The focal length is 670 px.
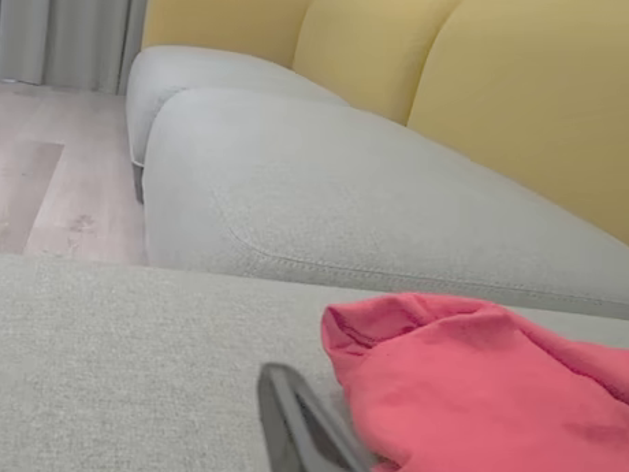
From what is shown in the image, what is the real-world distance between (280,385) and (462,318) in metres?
0.197

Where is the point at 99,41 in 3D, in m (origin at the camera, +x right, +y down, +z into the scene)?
(-1.099, -1.014, 3.461)

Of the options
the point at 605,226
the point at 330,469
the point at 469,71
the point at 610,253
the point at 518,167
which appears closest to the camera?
the point at 330,469

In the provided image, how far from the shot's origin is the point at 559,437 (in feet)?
0.772

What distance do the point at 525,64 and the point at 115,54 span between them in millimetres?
2615

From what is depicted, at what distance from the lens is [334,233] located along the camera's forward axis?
2.363 ft

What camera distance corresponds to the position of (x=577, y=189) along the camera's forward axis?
1.161 m

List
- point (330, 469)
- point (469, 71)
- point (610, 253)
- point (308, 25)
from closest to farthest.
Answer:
point (330, 469), point (610, 253), point (469, 71), point (308, 25)

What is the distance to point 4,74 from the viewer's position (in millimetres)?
3348

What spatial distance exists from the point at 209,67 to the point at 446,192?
4.107 feet

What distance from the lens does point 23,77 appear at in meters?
3.381

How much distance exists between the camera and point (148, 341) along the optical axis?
0.338 m

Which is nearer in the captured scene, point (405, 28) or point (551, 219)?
point (551, 219)

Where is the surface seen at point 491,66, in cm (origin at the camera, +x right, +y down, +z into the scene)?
(32.3, -31.9, 148.8)

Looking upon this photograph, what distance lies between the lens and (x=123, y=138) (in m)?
2.562

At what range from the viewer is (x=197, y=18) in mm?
2741

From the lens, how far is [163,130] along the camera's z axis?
4.540ft

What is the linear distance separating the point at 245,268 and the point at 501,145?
83.4 centimetres

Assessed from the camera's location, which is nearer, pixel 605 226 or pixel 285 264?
pixel 285 264

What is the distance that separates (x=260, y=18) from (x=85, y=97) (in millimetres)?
996

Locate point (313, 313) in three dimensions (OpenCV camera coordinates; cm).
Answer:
(-0.1, 4.8, 42.4)

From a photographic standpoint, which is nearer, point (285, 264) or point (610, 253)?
point (285, 264)
